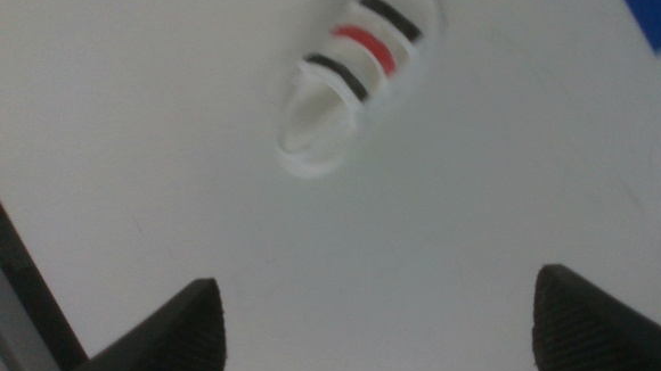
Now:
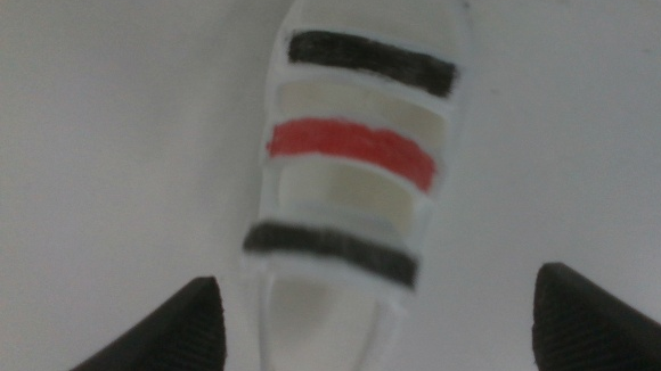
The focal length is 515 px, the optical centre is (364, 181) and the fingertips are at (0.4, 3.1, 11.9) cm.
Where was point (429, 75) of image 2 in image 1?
[408, 29]
